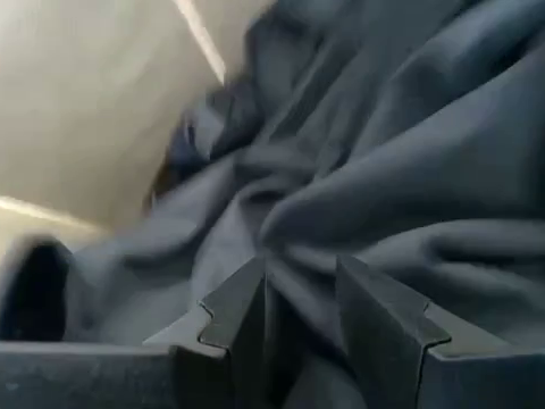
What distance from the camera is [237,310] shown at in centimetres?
7.0

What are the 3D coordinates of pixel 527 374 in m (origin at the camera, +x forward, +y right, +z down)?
(0.038, 0.026, 0.018)

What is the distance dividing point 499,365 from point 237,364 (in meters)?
0.04

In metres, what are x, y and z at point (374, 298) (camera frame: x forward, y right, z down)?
(0.076, 0.021, 0.019)

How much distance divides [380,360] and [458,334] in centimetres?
1.9

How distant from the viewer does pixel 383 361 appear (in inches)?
2.88

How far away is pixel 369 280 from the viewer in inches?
3.35

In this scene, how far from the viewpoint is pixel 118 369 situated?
3.4cm

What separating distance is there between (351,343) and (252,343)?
2.7 centimetres

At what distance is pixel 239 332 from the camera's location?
0.205 feet

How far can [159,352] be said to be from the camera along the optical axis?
34mm

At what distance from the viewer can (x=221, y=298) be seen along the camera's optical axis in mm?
75

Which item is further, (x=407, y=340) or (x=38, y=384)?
(x=407, y=340)

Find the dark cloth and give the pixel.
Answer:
(287, 245)

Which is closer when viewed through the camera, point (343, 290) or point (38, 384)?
point (38, 384)

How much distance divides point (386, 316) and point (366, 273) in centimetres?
2.0

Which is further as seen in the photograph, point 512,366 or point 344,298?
point 344,298

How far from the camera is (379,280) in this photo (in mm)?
85
